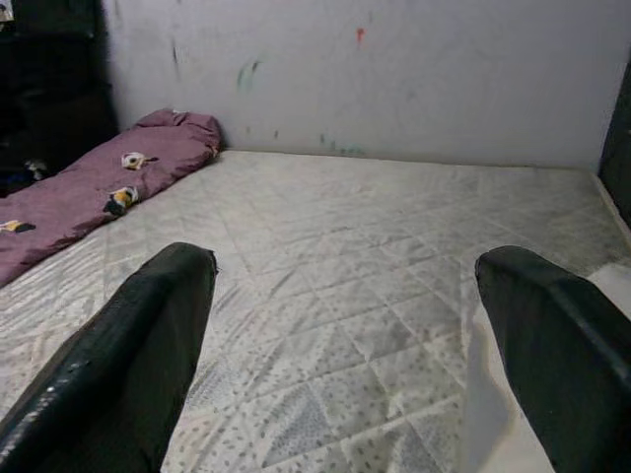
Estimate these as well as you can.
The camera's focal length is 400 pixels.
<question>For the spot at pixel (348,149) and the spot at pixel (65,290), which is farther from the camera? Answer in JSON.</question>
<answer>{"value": "spot at pixel (348,149)"}</answer>
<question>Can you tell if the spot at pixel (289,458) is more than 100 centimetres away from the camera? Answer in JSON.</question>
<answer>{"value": false}</answer>
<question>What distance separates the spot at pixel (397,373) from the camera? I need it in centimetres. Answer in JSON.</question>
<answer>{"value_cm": 57}</answer>
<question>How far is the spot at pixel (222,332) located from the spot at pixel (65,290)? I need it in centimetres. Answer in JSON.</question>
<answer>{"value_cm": 39}</answer>
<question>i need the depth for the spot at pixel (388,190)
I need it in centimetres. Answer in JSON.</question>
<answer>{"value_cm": 111}</answer>
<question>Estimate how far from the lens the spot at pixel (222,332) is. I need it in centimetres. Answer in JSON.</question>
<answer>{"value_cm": 66}</answer>
